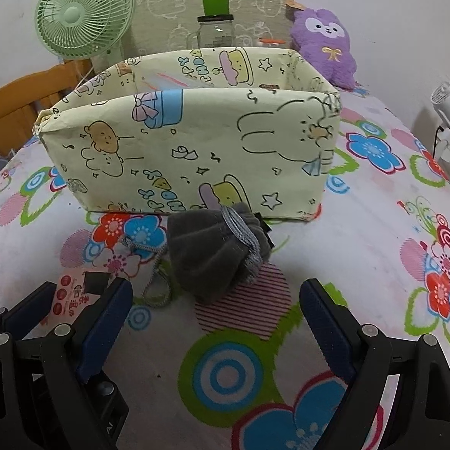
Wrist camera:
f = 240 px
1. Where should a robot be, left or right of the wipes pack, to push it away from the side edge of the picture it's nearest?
left
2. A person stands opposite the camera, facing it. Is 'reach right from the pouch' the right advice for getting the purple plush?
no
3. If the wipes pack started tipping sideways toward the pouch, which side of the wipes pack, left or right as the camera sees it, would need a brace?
right
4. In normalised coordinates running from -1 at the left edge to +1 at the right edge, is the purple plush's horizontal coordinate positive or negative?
positive
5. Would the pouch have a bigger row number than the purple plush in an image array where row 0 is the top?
yes
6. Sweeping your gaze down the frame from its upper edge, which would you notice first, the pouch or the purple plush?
the purple plush
